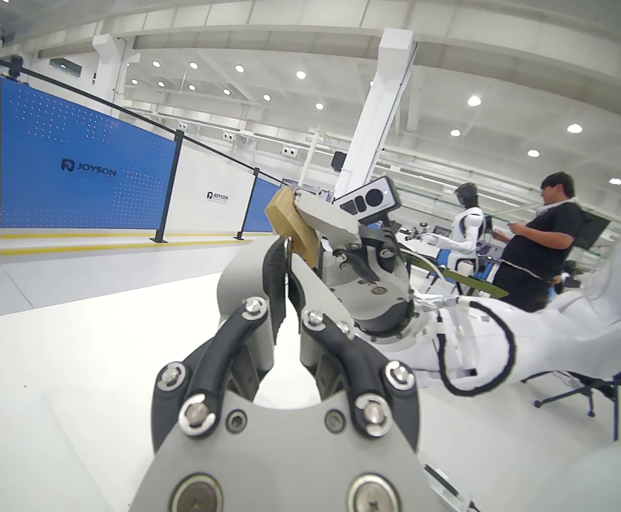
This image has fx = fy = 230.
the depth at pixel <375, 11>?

111.4 in or so.

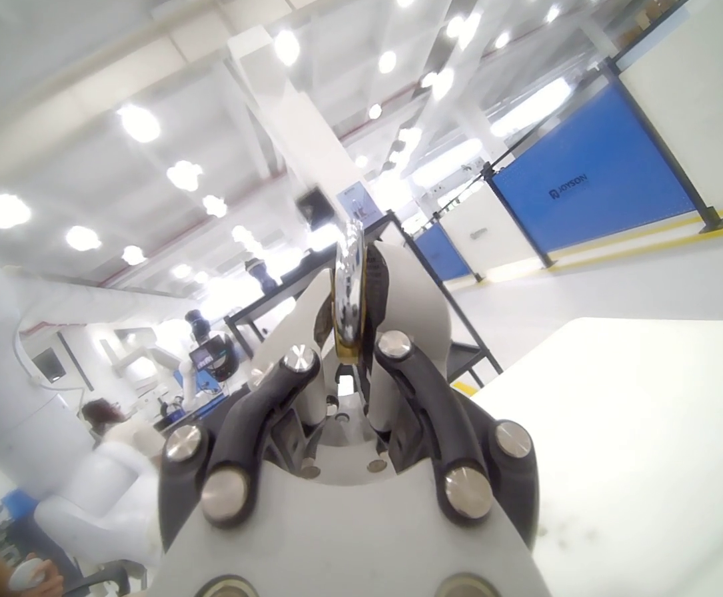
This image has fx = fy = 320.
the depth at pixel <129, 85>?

101.7 in or so.

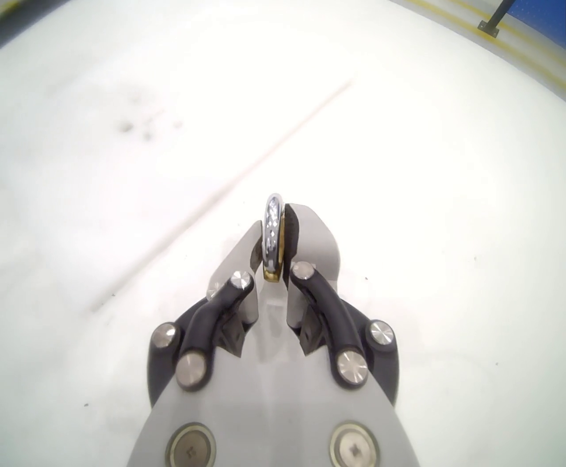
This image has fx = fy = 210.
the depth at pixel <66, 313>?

5.4 in or so.

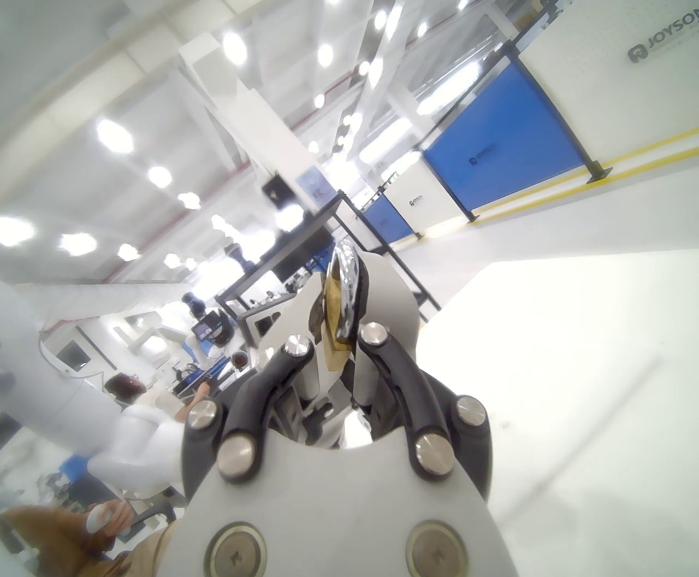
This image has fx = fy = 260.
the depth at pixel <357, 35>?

146.0 in or so.

